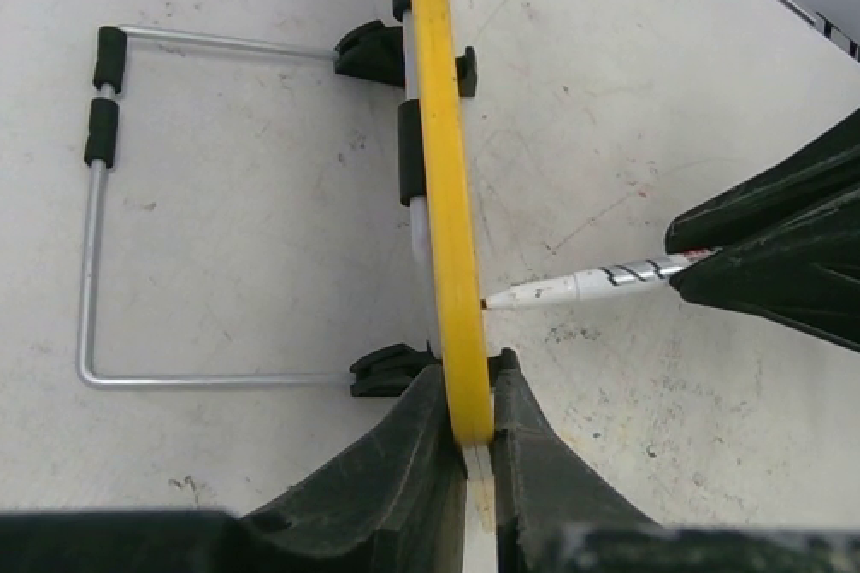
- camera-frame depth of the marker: 23 centimeters
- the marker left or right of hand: Right
